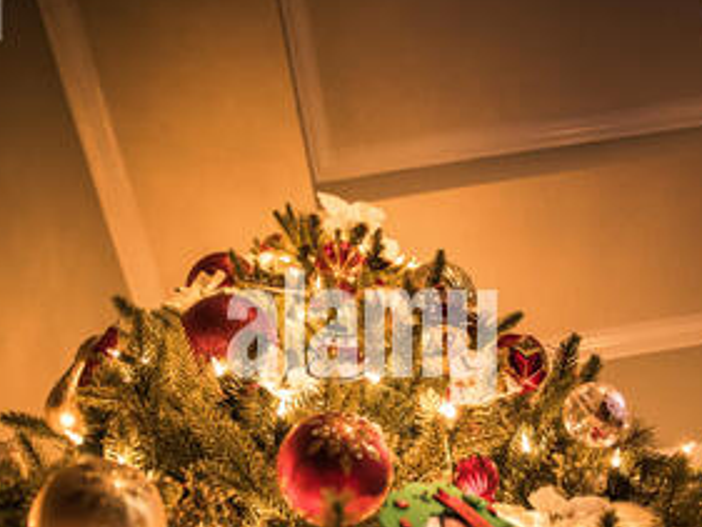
farther from camera: the white poinsettia decoration at pixel (x=575, y=515) or the gold ornament ball at pixel (x=96, y=525)?
The white poinsettia decoration

how far between the white poinsettia decoration at pixel (x=575, y=515) and the gold ornament ball at pixel (x=96, y=525)
35.8 cm

